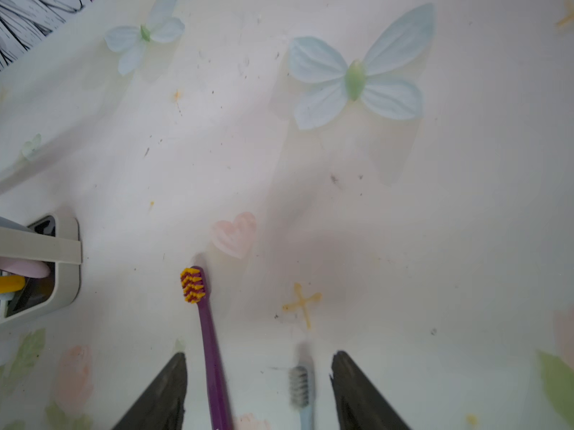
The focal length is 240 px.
the depth at pixel (x=521, y=99) in cm?
16 cm
How long would a straight line from pixel (x=507, y=194) to pixel (x=283, y=161) be in cm?
13 cm
Say the depth of pixel (x=283, y=161). Measure in cm.
19 cm
Distance of pixel (x=509, y=152) relative to pixel (x=515, y=50) in cm?
6 cm
What's the depth to pixel (x=515, y=50) in cm?
17 cm
